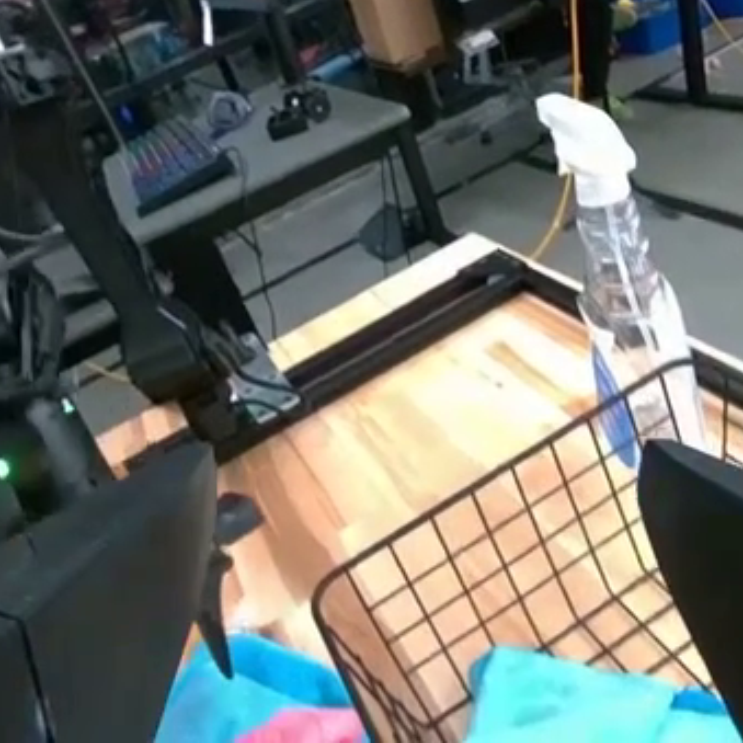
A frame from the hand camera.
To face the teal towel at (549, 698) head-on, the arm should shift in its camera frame down.
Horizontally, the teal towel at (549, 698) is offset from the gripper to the right.
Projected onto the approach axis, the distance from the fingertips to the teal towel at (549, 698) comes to 0.175 meters.
